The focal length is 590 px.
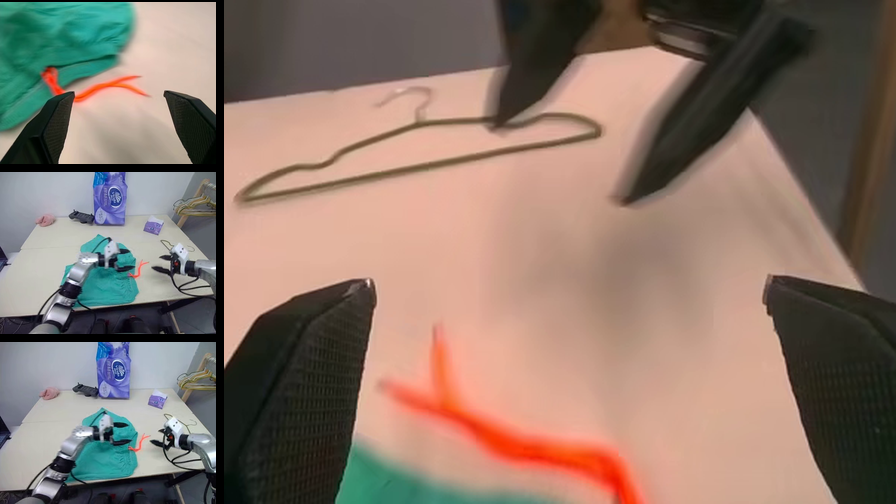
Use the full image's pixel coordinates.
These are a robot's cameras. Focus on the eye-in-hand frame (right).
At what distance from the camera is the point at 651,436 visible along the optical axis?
0.218 meters

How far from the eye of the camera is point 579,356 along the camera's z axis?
10.08 inches

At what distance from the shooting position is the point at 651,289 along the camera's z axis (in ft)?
0.942

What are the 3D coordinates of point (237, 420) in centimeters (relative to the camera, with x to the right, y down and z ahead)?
(-3.5, 1.8, 6.0)

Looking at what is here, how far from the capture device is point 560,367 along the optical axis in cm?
25.2

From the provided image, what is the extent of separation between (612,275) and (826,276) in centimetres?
10.1

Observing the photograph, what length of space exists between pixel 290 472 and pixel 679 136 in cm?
14.5

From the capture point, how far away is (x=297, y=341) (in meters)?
0.072

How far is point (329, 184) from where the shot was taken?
424 mm

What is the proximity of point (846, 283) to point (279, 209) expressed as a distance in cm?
36.5

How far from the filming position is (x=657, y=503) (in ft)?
0.644

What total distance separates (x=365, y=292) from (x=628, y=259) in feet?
0.721

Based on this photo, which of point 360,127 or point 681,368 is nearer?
point 681,368

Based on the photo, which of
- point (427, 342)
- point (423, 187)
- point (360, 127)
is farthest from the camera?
point (360, 127)

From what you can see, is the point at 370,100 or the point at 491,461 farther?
the point at 370,100

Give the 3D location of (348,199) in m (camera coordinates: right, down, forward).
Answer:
(-0.152, -0.038, 0.408)

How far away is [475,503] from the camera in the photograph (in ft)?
0.658

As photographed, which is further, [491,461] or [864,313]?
[491,461]

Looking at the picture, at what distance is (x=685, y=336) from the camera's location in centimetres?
25.8

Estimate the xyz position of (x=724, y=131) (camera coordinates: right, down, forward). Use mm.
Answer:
(53, -39, 190)

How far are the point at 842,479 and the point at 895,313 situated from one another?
2.5cm

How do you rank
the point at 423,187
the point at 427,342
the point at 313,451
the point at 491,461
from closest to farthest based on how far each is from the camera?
the point at 313,451 < the point at 491,461 < the point at 427,342 < the point at 423,187

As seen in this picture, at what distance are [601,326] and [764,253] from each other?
9.4 centimetres
